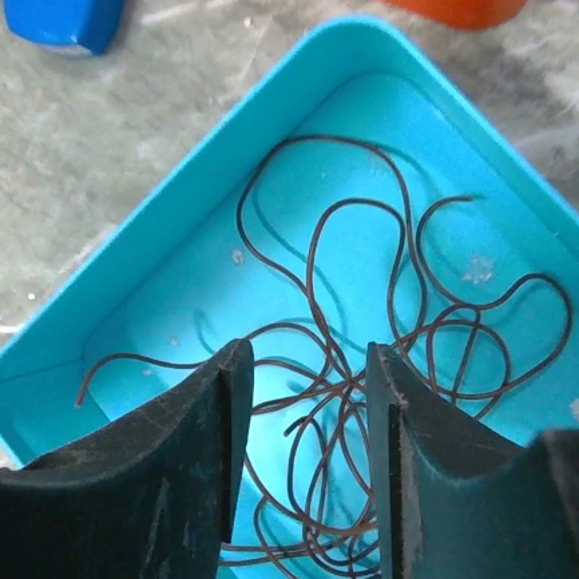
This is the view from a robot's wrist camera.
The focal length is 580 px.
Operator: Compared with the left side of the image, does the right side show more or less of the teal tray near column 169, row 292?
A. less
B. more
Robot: A.
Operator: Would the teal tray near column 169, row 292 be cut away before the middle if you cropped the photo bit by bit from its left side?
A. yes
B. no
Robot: A.
